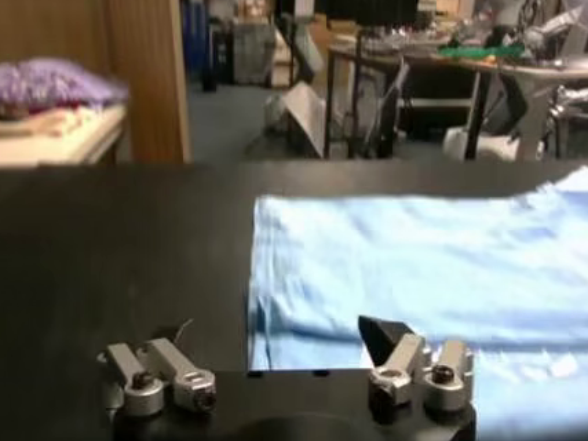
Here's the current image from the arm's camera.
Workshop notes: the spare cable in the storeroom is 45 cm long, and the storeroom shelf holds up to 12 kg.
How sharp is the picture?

The picture is low in quality and rather soft, with a blurry background.

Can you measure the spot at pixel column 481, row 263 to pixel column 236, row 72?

634.0 cm

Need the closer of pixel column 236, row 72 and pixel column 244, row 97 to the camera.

pixel column 244, row 97

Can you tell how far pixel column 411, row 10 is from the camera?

372.5 cm

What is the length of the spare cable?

The spare cable is 45 cm long.

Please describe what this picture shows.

A robot gripper's metal fingers are in front of a dark table with light blue fabric spread on it, with a cluttered workspace in the background.

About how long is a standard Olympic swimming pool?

A standard Olympic swimming pool is 50 metres long.

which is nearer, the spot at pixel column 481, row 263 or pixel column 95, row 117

the spot at pixel column 481, row 263

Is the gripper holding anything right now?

No, the gripper's fingers are open and don't appear to be holding anything.

